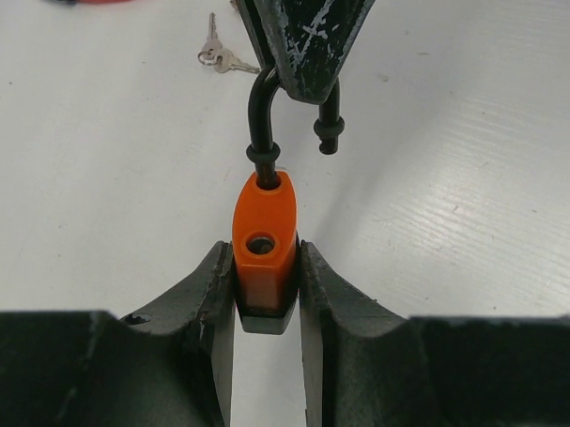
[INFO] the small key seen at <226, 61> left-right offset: left: 3.8 centimeters
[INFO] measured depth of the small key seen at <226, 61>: 30.4 centimeters
